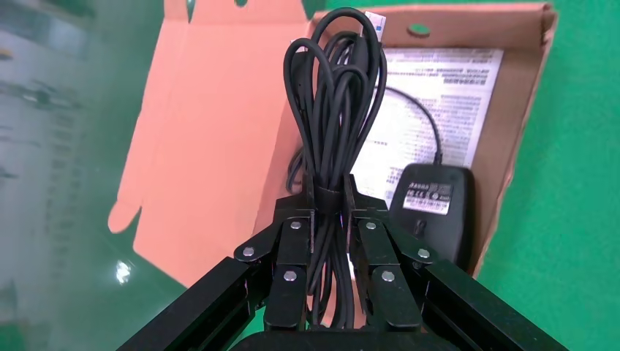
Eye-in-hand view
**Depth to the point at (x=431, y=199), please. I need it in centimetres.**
About 22 cm.

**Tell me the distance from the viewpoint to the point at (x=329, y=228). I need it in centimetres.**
I'd estimate 16 cm.

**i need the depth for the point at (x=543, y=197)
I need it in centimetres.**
I'd say 20 cm.

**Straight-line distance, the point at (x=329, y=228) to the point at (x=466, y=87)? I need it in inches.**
6 in

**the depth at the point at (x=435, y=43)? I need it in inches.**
Close to 9 in.

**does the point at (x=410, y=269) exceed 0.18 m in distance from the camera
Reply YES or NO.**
NO

